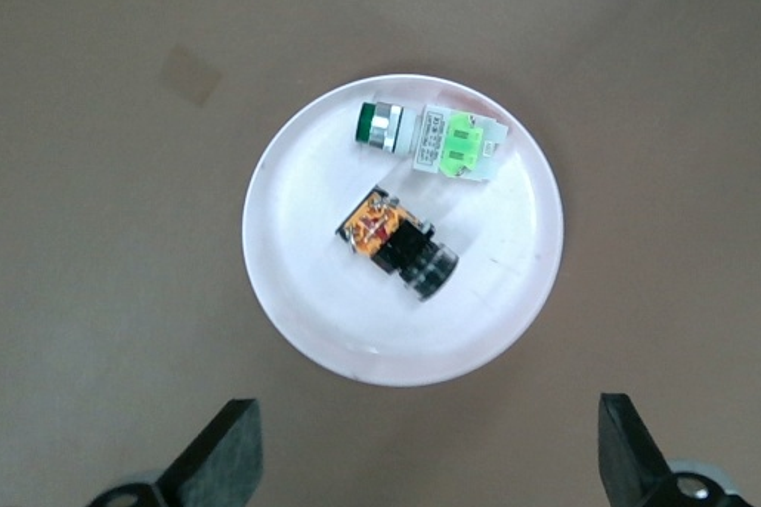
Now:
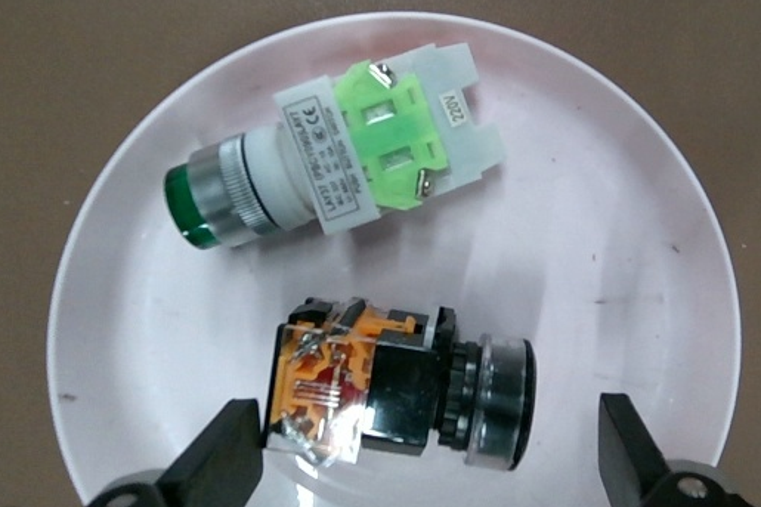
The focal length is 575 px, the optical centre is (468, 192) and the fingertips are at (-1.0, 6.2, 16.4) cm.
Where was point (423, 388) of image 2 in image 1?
[409, 249]
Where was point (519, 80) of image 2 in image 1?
[518, 151]
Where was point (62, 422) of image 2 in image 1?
[257, 175]
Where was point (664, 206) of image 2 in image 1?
[544, 237]
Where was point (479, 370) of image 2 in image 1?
[433, 255]
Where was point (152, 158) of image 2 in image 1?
[354, 92]
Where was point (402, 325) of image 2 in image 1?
[414, 220]
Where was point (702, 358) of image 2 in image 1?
[520, 308]
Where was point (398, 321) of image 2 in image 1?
[412, 217]
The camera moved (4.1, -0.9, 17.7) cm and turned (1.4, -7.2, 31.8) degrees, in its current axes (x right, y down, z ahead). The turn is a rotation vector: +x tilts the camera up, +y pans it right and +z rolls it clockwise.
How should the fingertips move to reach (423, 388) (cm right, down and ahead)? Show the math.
Same point in image 1: (409, 249)
Lens distortion: small
Without the rotation = (409, 249) rotated by (-1.4, 7.2, -31.8) degrees = (520, 265)
Shift in y = 265 − 388 = -123 px
Pixels from centre = 265 − 192 = 73 px
Depth = (focal length × move down − pixels from centre × move ahead) ÷ shift = (575 × (-0.9) − 73 × 17.7) ÷ (-123) = (-517.5 − 1292.1) ÷ (-123) = -1809.6 ÷ (-123) = 14.7 cm
Right of the camera = (x − centre x) × depth ÷ focal length = (423 − 468) × 14.7 ÷ 575 = -1.2 cm
Down from the camera = (y − centre y) × depth ÷ focal length = (388 − 192) × 14.7 ÷ 575 = 5.0 cm
From the fingertips = (right, down, depth) − fingertips = (-1.2, 5.0, 14.7) − (-1.0, 6.2, 16.4) = (-0.2, -1.2, -1.7) cm
Would the fingertips close on that exact spot? maybe
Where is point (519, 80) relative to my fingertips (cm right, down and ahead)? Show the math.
Same point in image 1: (518, 151)
Lens distortion: small
Without the rotation = (518, 151) rotated by (-1.4, 7.2, -31.8) degrees = (562, 124)
Shift in y = 124 − 80 = 44 px
Pixels from centre = 124 − 192 = -68 px
Depth = (focal length × move down − pixels from centre × move ahead) ÷ shift = (575 × (-0.9) − (-68) × 17.7) ÷ 44 = (-517.5 − (-1203.6)) ÷ 44 = 686.1 ÷ 44 = 15.6 cm
Right of the camera = (x − centre x) × depth ÷ focal length = (519 − 468) × 15.6 ÷ 575 = 1.4 cm
Down from the camera = (y − centre y) × depth ÷ focal length = (80 − 192) × 15.6 ÷ 575 = -3.0 cm
From the fingertips = (right, down, depth) − fingertips = (1.4, -3.0, 15.6) − (-1.0, 6.2, 16.4) = (2.4, -9.2, -0.8) cm
Would the fingertips close on that exact spot? no
